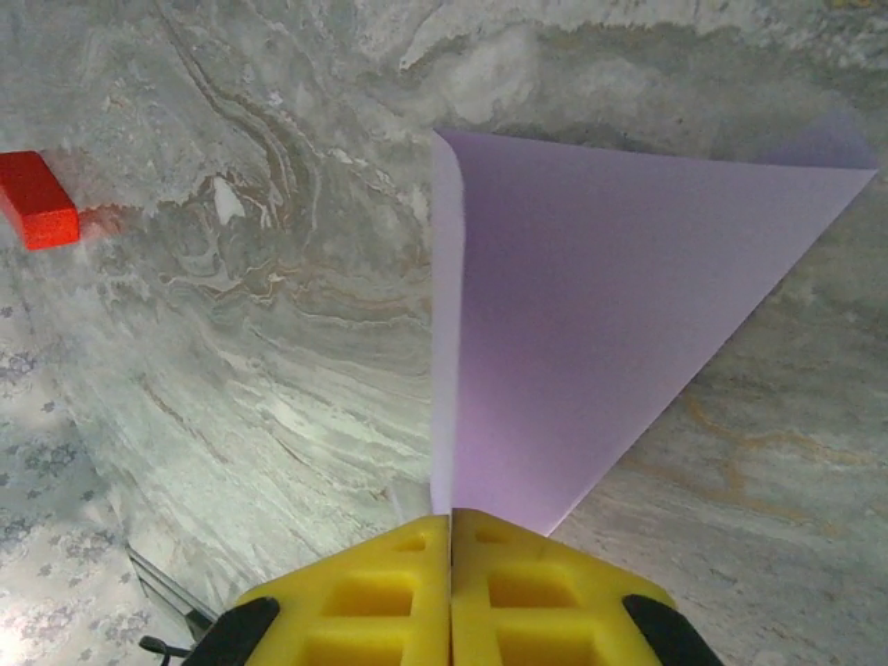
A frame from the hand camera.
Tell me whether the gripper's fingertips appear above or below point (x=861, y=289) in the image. below
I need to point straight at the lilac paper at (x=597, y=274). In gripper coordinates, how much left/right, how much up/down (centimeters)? right 3.0 cm / up 3.6 cm
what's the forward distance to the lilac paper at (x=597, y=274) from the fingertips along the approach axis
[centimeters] 3.5 cm
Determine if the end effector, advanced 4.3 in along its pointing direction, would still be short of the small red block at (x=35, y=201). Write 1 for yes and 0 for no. 1
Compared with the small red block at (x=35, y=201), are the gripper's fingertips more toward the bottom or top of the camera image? bottom
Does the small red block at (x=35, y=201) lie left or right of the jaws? left
